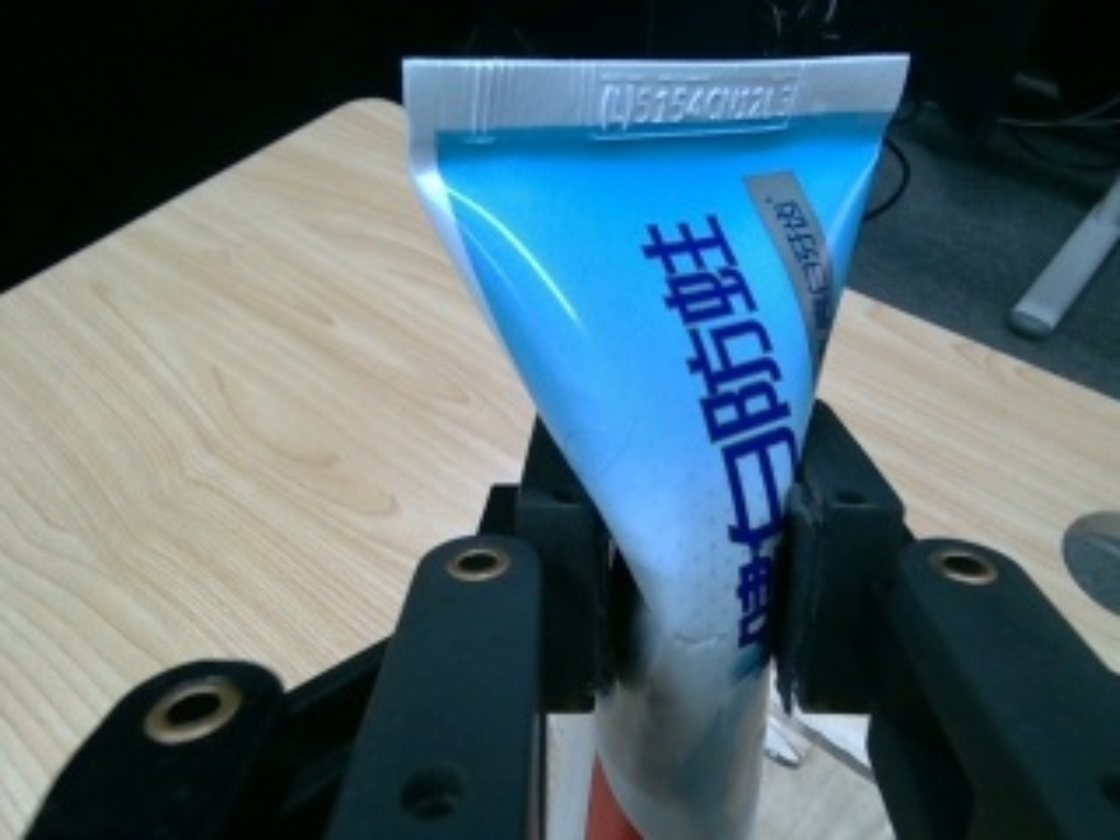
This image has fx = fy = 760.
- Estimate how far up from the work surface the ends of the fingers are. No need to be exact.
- Around 18 cm
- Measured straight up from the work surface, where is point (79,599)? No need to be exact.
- Around 0 cm
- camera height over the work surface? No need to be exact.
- Around 27 cm
